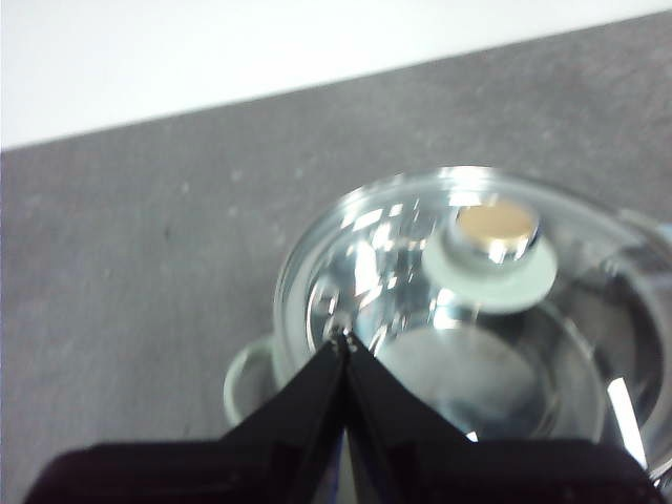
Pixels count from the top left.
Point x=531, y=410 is 0.6 in above the table.
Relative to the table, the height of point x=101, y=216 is 0.0 in.
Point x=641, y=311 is 4.3 in above the table.
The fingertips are 9.8 in off the table.
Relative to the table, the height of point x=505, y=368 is 0.7 in.
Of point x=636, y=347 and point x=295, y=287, point x=295, y=287 is higher.
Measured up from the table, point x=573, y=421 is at 1.3 in.
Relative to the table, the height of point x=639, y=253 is 5.2 in.
